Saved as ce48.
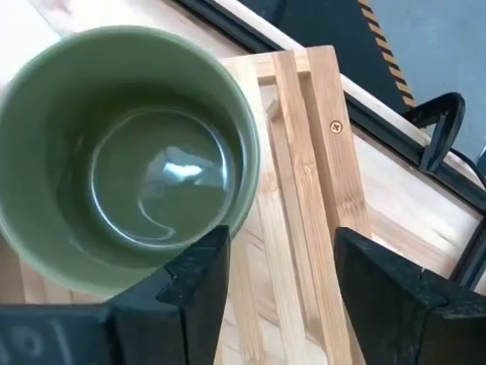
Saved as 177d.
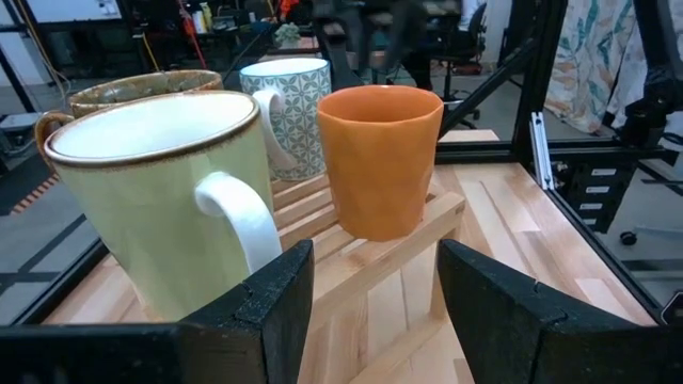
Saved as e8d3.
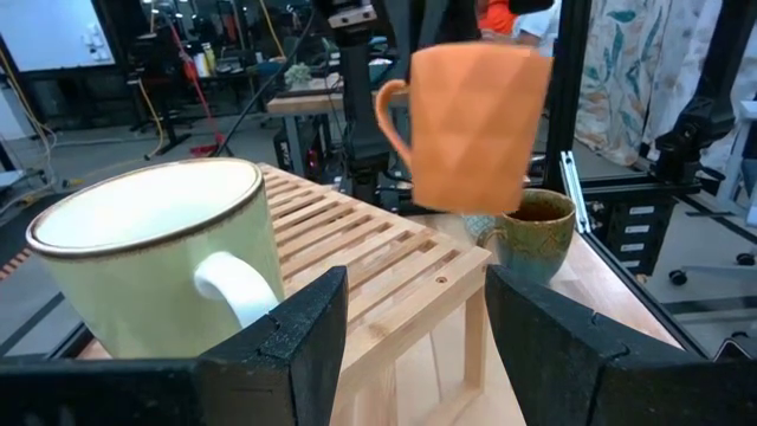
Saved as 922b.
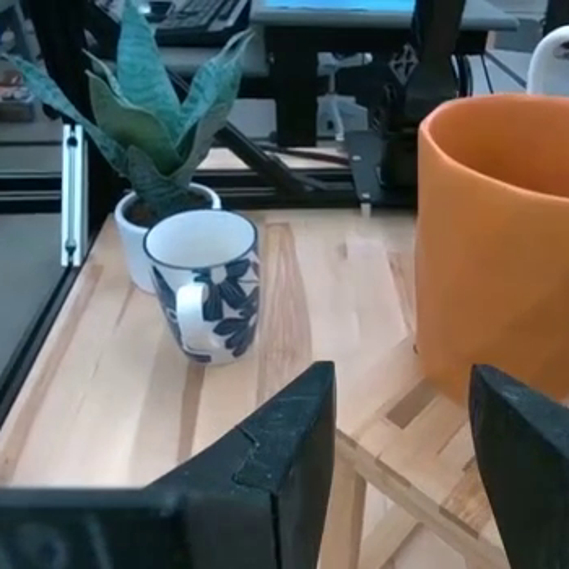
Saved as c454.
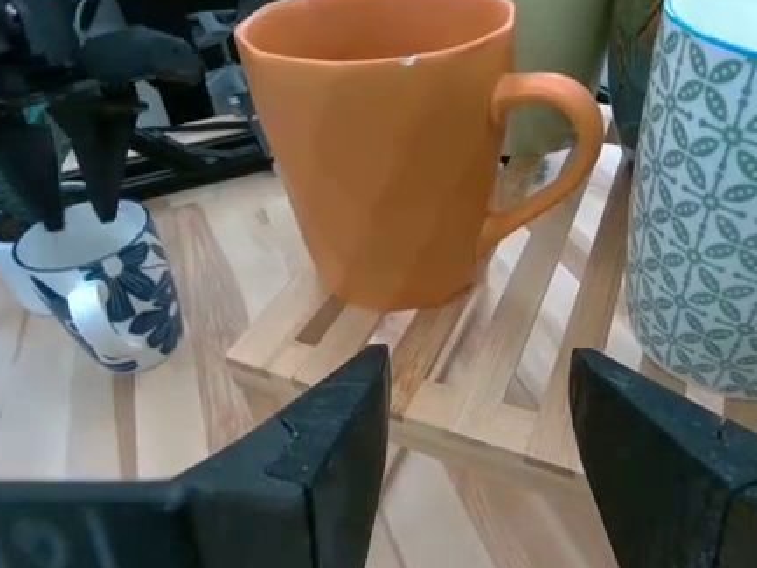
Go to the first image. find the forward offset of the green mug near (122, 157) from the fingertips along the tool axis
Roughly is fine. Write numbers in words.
sixty-four millimetres
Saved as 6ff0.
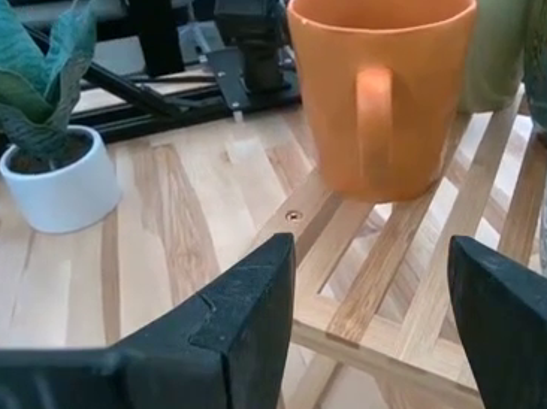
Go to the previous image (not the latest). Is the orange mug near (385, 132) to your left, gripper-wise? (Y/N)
Y
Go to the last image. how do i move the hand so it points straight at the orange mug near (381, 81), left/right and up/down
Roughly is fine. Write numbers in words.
ten millimetres right, then twenty-two millimetres up
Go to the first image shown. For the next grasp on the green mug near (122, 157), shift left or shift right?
left
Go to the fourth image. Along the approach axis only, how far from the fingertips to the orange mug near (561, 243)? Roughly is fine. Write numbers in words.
forty-seven millimetres
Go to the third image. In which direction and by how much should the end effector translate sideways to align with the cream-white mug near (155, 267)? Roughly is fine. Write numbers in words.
ninety-six millimetres left
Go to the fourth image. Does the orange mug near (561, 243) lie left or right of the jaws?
right
